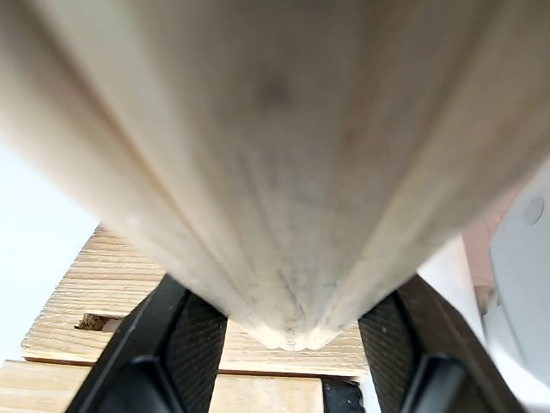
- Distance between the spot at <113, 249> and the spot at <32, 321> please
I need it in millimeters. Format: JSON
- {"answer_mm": 84}
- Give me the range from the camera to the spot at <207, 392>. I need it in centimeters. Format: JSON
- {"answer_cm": 7.1}
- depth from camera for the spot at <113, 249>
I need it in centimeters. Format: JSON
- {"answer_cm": 23.6}
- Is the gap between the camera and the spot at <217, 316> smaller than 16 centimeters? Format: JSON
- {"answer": true}
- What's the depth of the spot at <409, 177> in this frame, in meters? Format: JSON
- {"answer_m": 0.042}
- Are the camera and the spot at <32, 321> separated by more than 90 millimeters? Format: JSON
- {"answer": true}
